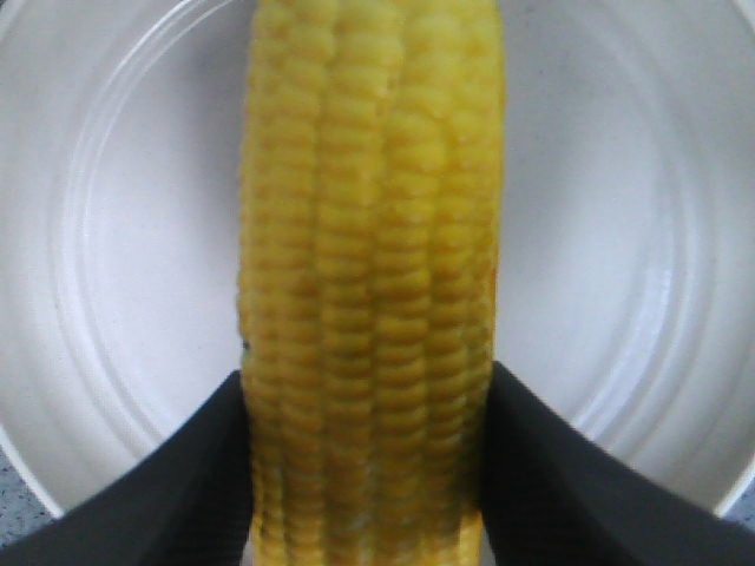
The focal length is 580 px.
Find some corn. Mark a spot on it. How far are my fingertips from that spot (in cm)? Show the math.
Where the fingertips would meet: at (365, 403), depth: about 12.0 cm
Corn: at (373, 147), depth: about 8.5 cm
Forward = object depth - fingertip depth = 8.5 - 12.0 = -3.5 cm
Right of the fingertips: about 0.1 cm
Down from the fingertips: about -4.6 cm
Distance = sqrt(forward^2 + right^2 + down^2) = sqrt((-3.5)^2 + 0.1^2 + (-4.6)^2) = 5.8 cm
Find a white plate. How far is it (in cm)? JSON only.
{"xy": [628, 317], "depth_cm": 15.2}
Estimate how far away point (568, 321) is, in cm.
15.6
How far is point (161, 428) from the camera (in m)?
0.171
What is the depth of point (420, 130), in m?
0.085
